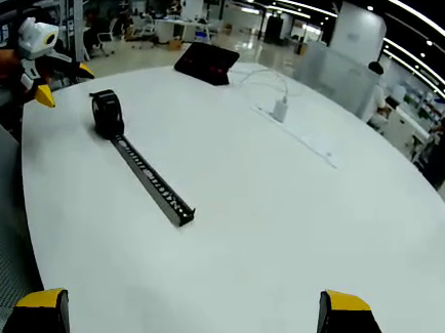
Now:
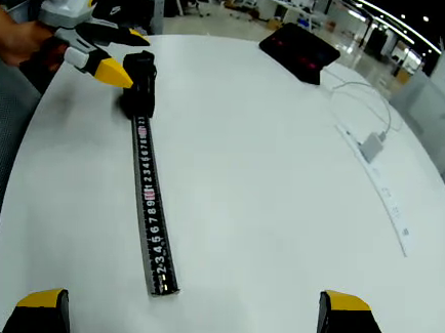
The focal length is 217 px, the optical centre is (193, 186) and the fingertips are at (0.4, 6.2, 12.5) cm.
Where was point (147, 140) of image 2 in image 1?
[129, 147]
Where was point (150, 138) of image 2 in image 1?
[130, 146]
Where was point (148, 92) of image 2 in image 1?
[117, 116]
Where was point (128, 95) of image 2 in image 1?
[101, 123]
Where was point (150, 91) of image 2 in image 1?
[119, 116]
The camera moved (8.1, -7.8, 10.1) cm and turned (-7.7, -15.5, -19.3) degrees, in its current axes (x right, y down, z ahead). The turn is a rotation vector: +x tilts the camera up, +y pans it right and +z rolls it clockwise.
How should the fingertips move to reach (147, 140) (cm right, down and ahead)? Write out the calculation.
In image 1: (129, 147)
Lens distortion: small
Corrected for the turn = (129, 147) rotated by (7.7, 15.5, 19.3) degrees = (209, 109)
Disparity in x = 209 - 147 = 62 px
Pixels from centre = 209 - 193 = 16 px
Depth = (focal length * move right - pixels from centre * move ahead) / disparity = (217 * 8.1 - 16 * 10.1) / 62 = (1757.7 - 161.6) / 62 = 1596.1 / 62 = 25.7 cm
Right of the camera: about -5.7 cm
Down from the camera: about -5.6 cm
From the fingertips = (right, down, depth) - fingertips = (-5.7, -5.6, 25.7) - (0.4, 6.2, 12.5) = (-6.1, -11.8, 13.2) cm
If I closed now, would that point be between the fingertips? no
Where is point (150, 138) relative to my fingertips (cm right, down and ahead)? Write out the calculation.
In image 1: (130, 146)
Lens distortion: small
Corrected for the turn = (130, 146) rotated by (7.7, 15.5, 19.3) degrees = (210, 108)
Disparity in x = 210 - 150 = 60 px
Pixels from centre = 210 - 193 = 17 px
Depth = (focal length * move right - pixels from centre * move ahead) / disparity = (217 * 8.1 - 17 * 10.1) / 60 = (1757.7 - 171.7) / 60 = 1586 / 60 = 26.4 cm
Right of the camera: about -5.5 cm
Down from the camera: about -6.0 cm
From the fingertips = (right, down, depth) - fingertips = (-5.5, -6.0, 26.4) - (0.4, 6.2, 12.5) = (-5.9, -12.2, 13.9) cm
If I closed now, would that point be between the fingertips? no
